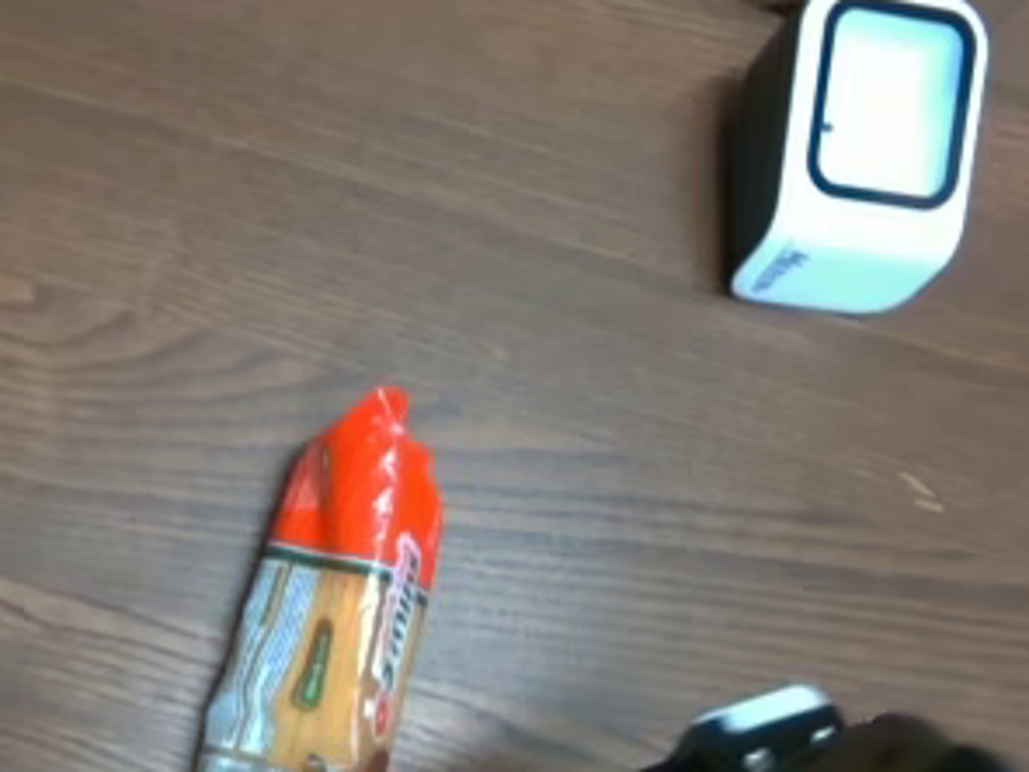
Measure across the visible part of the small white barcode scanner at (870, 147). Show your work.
Physical size ≈ 10.5 cm
Edges: (732, 128), (972, 162)
Size in the image = sqrt((972 - 732)^2 + (162 - 128)^2) = 242 px
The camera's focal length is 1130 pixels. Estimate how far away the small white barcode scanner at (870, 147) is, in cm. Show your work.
Distance = focal length * physical size / size in the image = 1130 * 10.5 / 242 = 49.0 cm
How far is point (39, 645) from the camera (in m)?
0.435
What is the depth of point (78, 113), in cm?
48.7
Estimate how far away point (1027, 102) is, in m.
0.591
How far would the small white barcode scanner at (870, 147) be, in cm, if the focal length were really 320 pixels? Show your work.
Distance = focal length * physical size / size in the image = 320 * 10.5 / 242 = 13.9 cm
